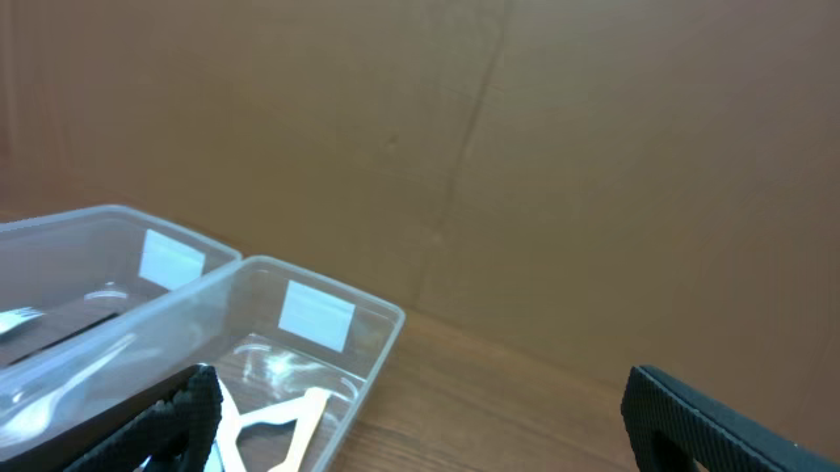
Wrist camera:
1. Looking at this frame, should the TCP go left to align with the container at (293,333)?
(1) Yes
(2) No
(1)
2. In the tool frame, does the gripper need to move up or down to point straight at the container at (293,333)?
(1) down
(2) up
(1)
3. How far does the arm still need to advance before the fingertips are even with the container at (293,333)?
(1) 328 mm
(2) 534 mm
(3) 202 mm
(1)
